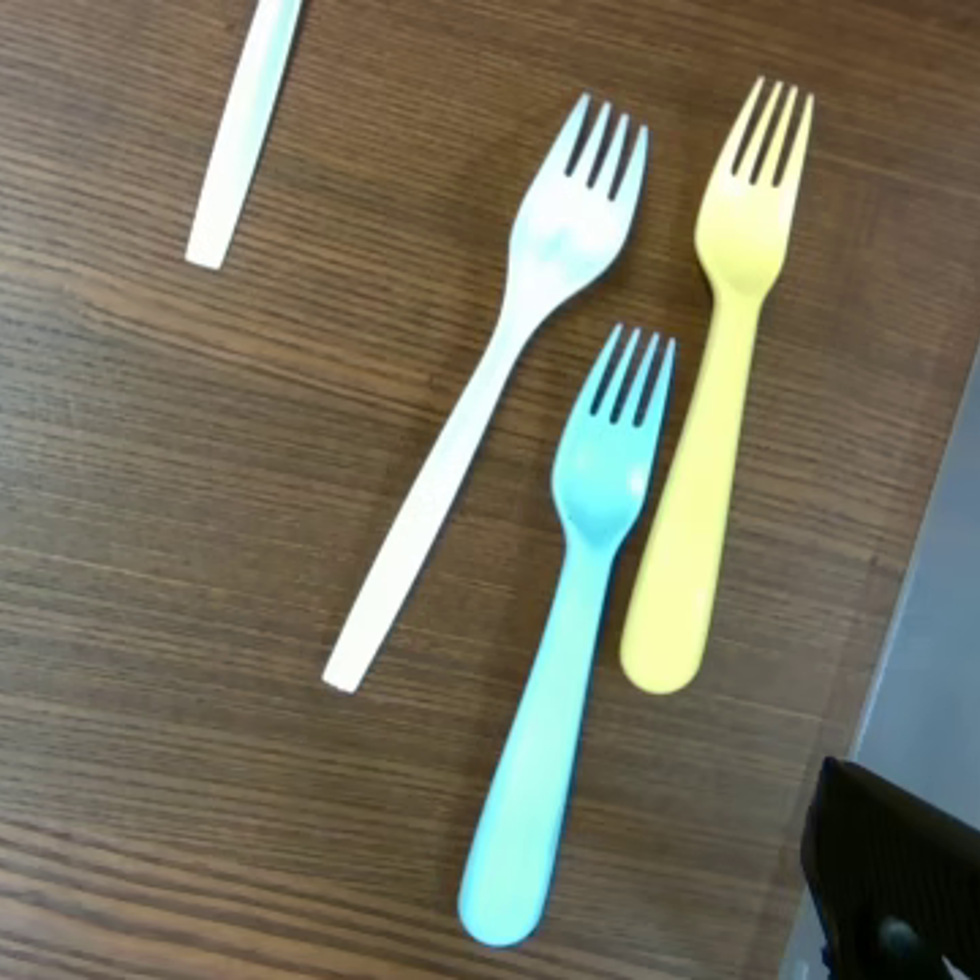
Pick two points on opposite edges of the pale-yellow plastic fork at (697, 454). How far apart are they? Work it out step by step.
True size ≈ 16.8 cm
Endpoints: (650, 693), (772, 84)
Apparent size = √((772 − 650)² + (693 − 84)²) = 621 px
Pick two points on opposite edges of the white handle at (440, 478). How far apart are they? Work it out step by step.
True size ≈ 10.2 cm
Endpoints: (336, 687), (515, 329)
Apparent size = √((515 − 336)² + (687 − 329)²) = 400 px
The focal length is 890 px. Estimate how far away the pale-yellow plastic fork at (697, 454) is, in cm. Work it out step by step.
Depth = focal length × true size / apparent size = 890 × 16.8 / 621 = 24.1 cm
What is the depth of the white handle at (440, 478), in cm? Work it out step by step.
Depth = focal length × true size / apparent size = 890 × 10.2 / 400 = 22.7 cm
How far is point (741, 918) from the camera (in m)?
0.235
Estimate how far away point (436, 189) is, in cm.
22.9
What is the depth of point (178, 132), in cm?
22.1
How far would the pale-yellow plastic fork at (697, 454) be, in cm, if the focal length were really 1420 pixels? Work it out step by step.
Depth = focal length × true size / apparent size = 1420 × 16.8 / 621 = 38.4 cm
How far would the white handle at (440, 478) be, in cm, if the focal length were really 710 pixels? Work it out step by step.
Depth = focal length × true size / apparent size = 710 × 10.2 / 400 = 18.1 cm
